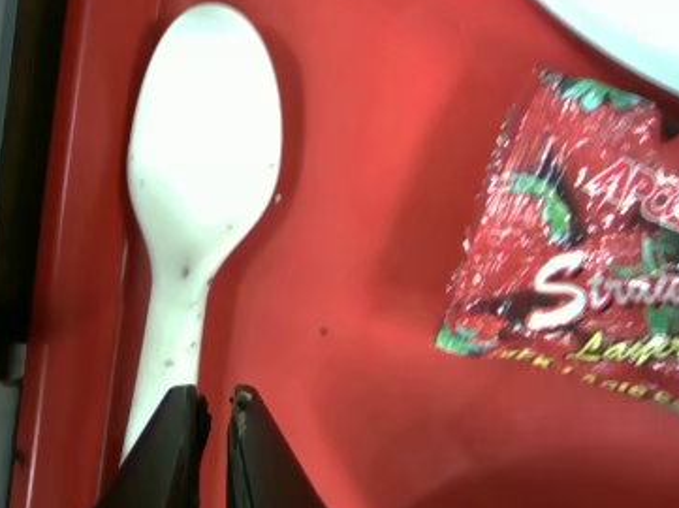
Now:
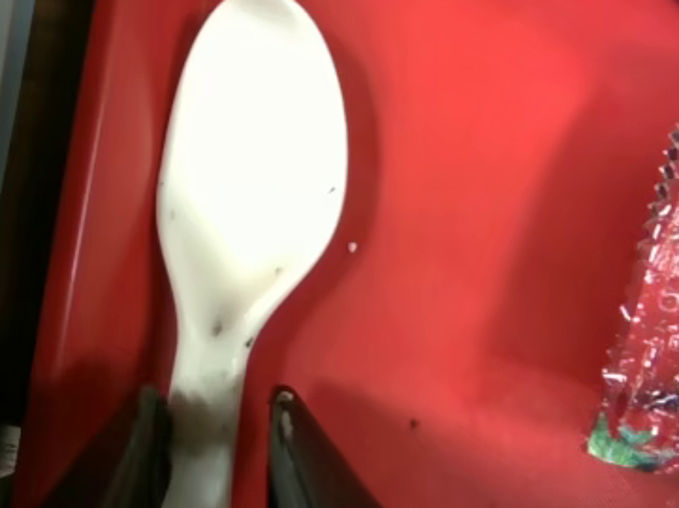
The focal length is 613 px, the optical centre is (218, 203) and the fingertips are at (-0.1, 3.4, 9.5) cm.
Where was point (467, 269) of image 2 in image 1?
[364, 217]
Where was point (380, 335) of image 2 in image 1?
[302, 270]
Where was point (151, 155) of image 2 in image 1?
[121, 132]
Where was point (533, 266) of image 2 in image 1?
[411, 213]
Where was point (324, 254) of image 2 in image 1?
[264, 214]
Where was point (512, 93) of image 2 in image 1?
[401, 76]
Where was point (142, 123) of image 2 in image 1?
[111, 107]
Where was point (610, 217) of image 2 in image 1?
[469, 175]
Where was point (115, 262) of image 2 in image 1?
[93, 210]
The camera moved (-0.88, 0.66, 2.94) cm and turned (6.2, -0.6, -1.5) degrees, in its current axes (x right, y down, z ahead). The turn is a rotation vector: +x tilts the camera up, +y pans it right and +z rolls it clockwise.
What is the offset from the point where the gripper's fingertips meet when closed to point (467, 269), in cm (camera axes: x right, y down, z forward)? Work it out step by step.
Match in image 1: (364, 217)
Lens distortion: small
With the camera's turn undone = (364, 217) rotated by (-6.2, 0.6, 1.5) degrees = (371, 288)
Shift in x = 371 - 467 = -96 px
Pixels from centre = 371 - 218 = 153 px
Depth = (focal length · move right - pixels from centre · move ahead) / shift = (613 · (-0.88) - 153 · 2.94) / (-96) = (-539.44 - 449.82) / (-96) = -989.26 / (-96) = 10.3 cm
Right of the camera = (x - centre x) · depth / focal length = (467 - 218) · 10.3 / 613 = 4.2 cm
Down from the camera = (y - centre y) · depth / focal length = (269 - 203) · 10.3 / 613 = 1.1 cm
From the fingertips = (right, down, depth) - fingertips = (4.2, 1.1, 10.3) - (-0.1, 3.4, 9.5) = (4.3, -2.3, 0.8) cm
Between the fingers? no
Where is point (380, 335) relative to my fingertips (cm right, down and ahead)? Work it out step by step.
Match in image 1: (302, 270)
Lens distortion: small
With the camera's turn undone = (302, 270) rotated by (-6.2, 0.6, 1.5) degrees = (307, 341)
Shift in x = 307 - 380 = -73 px
Pixels from centre = 307 - 218 = 89 px
Depth = (focal length · move right - pixels from centre · move ahead) / shift = (613 · (-0.88) - 89 · 2.94) / (-73) = (-539.44 - 261.66) / (-73) = -801.1 / (-73) = 11.0 cm
Right of the camera = (x - centre x) · depth / focal length = (380 - 218) · 11.0 / 613 = 2.9 cm
Down from the camera = (y - centre y) · depth / focal length = (335 - 203) · 11.0 / 613 = 2.4 cm
From the fingertips = (right, down, depth) - fingertips = (2.9, 2.4, 11.0) - (-0.1, 3.4, 9.5) = (3.0, -1.0, 1.5) cm
Between the fingers? no
